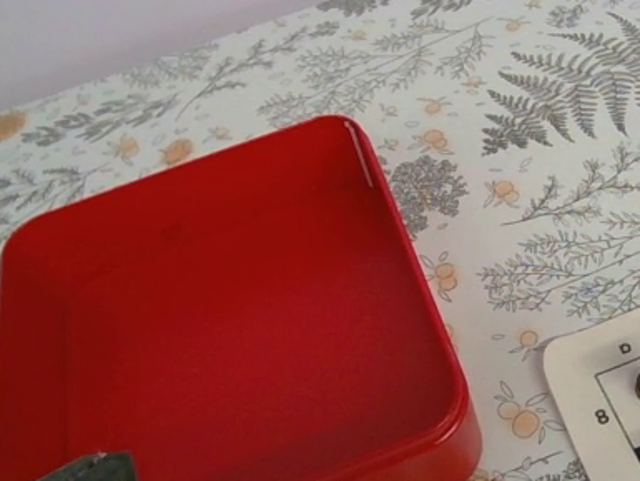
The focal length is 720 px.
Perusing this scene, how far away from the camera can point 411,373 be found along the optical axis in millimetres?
333

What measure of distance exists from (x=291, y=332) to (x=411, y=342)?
61 mm

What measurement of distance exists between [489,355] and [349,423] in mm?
71

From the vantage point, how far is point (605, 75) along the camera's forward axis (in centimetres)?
41.4

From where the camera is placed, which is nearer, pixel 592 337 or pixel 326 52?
pixel 592 337

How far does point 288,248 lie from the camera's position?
396 mm

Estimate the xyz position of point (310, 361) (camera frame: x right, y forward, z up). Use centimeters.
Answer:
(-0.3, 35.3, -5.8)

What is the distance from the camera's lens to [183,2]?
0.53 metres

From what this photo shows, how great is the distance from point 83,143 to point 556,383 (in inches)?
13.64

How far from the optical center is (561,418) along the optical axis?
0.30 m

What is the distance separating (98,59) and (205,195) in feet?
0.69

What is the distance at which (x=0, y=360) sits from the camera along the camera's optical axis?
1.110 ft

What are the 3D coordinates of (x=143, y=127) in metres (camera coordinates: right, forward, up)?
(-0.112, 0.500, 0.074)

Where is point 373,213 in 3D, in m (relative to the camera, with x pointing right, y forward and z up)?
(0.030, 0.392, 0.014)

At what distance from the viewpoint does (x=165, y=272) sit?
1.348ft

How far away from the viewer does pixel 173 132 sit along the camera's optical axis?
48.9cm

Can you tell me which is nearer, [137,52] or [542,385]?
[542,385]

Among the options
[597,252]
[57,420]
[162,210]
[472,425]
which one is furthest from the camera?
[162,210]

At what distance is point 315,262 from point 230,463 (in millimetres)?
108

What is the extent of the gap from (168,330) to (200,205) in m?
0.07

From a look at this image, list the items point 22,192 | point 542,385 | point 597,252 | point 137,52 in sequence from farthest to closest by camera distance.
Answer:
1. point 137,52
2. point 22,192
3. point 597,252
4. point 542,385

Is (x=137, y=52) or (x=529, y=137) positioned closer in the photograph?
(x=529, y=137)

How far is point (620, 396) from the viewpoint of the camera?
0.30 m
